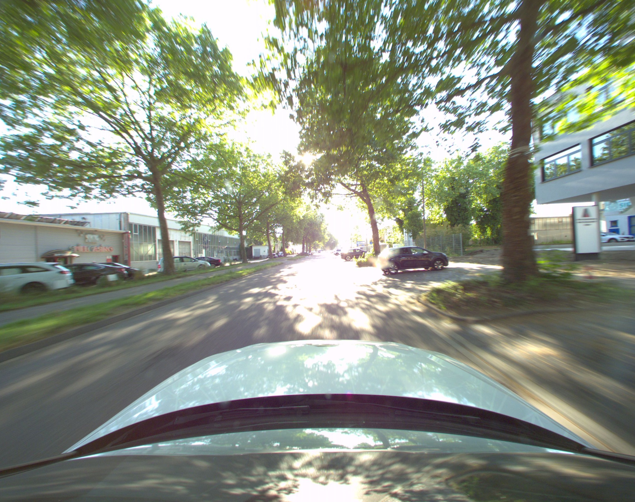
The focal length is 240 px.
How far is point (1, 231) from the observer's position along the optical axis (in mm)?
18147

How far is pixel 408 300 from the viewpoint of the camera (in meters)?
6.71

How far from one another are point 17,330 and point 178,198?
21616 millimetres

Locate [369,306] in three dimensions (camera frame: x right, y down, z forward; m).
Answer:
(1.27, 1.47, 6.28)

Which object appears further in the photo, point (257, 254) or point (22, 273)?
point (257, 254)

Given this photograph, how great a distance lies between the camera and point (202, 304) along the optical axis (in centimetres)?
715

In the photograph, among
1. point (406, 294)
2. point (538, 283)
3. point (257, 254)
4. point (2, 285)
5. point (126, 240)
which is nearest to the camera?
point (538, 283)

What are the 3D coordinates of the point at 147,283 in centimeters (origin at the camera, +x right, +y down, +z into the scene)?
(-855, 164, 1161)

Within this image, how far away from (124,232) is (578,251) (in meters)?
41.1

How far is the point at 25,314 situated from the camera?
5.33m

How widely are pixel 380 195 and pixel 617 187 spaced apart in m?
14.1

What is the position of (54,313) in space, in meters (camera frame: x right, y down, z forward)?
(-6.22, 1.47, 5.53)

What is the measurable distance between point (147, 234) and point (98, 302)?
106 ft

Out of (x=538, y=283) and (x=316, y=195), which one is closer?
(x=538, y=283)

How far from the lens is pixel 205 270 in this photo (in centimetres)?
1828

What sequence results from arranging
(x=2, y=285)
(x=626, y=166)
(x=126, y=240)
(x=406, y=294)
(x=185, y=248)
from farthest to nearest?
(x=185, y=248) > (x=126, y=240) > (x=626, y=166) > (x=2, y=285) > (x=406, y=294)

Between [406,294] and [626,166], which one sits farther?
[626,166]

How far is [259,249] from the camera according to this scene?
6835 cm

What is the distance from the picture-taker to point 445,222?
176 ft

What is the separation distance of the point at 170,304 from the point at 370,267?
13.3 meters

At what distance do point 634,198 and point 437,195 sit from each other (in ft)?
82.3

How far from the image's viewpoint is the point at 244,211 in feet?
106

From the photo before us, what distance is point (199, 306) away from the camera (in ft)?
22.4
